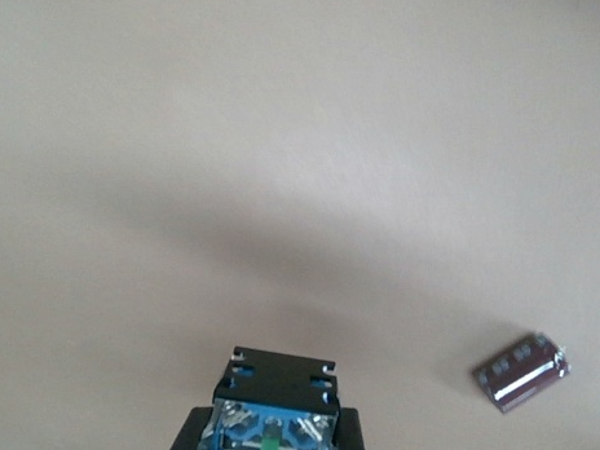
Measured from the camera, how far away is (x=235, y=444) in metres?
0.129

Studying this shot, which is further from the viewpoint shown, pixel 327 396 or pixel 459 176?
pixel 459 176

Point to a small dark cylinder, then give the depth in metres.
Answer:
(521,373), 0.307 metres

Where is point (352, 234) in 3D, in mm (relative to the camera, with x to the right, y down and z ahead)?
(34, 7, 326)

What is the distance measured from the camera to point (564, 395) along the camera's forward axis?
327mm

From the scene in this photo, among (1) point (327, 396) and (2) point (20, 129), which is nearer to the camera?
(1) point (327, 396)

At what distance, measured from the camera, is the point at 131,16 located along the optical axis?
0.323 metres

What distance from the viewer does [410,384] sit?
1.084 feet

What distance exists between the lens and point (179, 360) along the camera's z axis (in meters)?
0.335

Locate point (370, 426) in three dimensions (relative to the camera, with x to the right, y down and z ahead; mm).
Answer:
(48, 138, 333)

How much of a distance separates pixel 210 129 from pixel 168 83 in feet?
0.128

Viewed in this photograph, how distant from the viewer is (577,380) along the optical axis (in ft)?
1.071

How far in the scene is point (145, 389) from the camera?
1.104 feet

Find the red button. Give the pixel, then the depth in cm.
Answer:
(273, 441), 12.8 cm

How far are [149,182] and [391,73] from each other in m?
0.170

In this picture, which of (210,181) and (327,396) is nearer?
(327,396)

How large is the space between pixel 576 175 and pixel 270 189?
0.645ft

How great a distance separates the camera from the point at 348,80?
0.320 meters

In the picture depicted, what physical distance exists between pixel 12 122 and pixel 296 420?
29.5 cm
